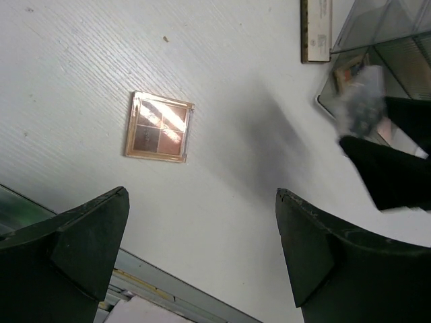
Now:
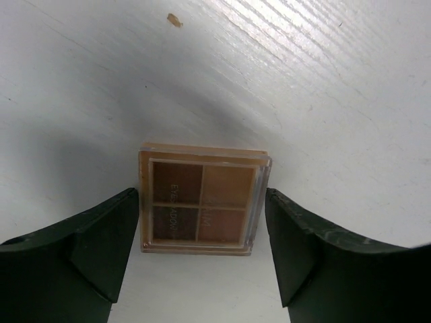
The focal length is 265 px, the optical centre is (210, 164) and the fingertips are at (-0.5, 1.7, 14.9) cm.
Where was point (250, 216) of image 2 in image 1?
[185, 138]
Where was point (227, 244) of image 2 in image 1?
[173, 155]
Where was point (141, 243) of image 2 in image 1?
[125, 150]
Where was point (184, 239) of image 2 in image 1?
[150, 151]
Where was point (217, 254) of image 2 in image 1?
[166, 161]
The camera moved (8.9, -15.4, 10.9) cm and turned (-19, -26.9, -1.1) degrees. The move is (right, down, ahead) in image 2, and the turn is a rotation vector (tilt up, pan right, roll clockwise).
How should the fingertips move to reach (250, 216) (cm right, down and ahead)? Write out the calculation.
In image 1: (185, 138)
Lens distortion: small
Without the rotation = (185, 138) rotated by (19, 26.9, 1.1) degrees = (321, 36)
Parallax in y = 36 - 216 = -180 px
Pixels from centre = 36 - 164 = -128 px
Depth = (focal length · move down - pixels from centre · move ahead) / parallax = (265 · (-15.4) - (-128) · 10.9) / (-180) = (-4081 - (-1395.2)) / (-180) = -2685.8 / (-180) = 14.9 cm
Right of the camera = (x - centre x) · depth / focal length = (250 - 210) · 14.9 / 265 = 2.2 cm
Down from the camera = (y - centre y) · depth / focal length = (216 - 164) · 14.9 / 265 = 2.9 cm
From the fingertips = (right, down, depth) - fingertips = (2.2, 2.9, 14.9) - (-0.5, 1.7, 14.9) = (2.7, 1.2, 0.0) cm
Would the fingertips close on that exact spot? maybe
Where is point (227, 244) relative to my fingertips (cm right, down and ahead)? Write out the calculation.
In image 1: (173, 155)
Lens distortion: small
Without the rotation = (173, 155) rotated by (19, 26.9, 1.1) degrees = (305, 58)
Parallax in y = 58 - 244 = -186 px
Pixels from centre = 58 - 164 = -106 px
Depth = (focal length · move down - pixels from centre · move ahead) / parallax = (265 · (-15.4) - (-106) · 10.9) / (-186) = (-4081 - (-1155.4)) / (-186) = -2925.6 / (-186) = 15.7 cm
Right of the camera = (x - centre x) · depth / focal length = (227 - 210) · 15.7 / 265 = 1.0 cm
Down from the camera = (y - centre y) · depth / focal length = (244 - 164) · 15.7 / 265 = 4.7 cm
From the fingertips = (right, down, depth) - fingertips = (1.0, 4.7, 15.7) - (-0.5, 1.7, 14.9) = (1.5, 3.0, 0.8) cm
Would the fingertips close on that exact spot? no
